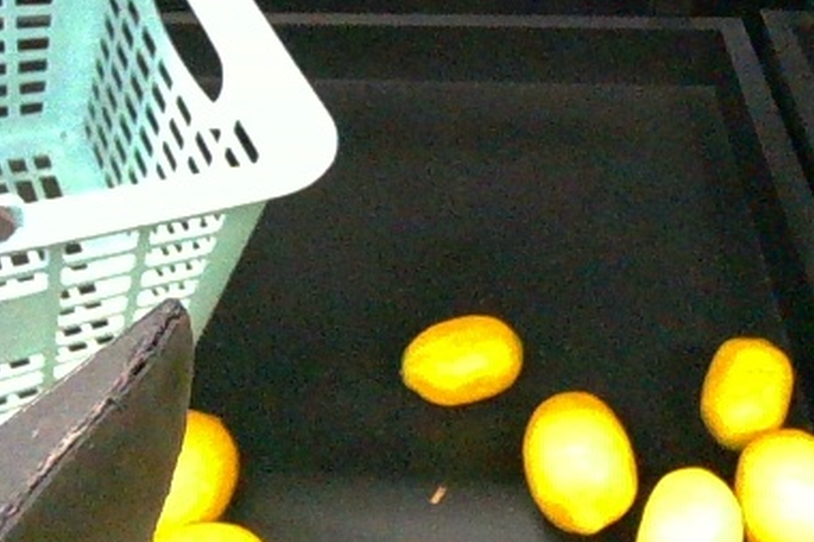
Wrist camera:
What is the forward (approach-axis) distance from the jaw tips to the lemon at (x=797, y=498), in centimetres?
23.1 centimetres.
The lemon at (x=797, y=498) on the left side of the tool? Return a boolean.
False
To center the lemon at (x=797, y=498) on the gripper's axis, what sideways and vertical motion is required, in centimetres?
17.0 centimetres to the right and 33.1 centimetres down.
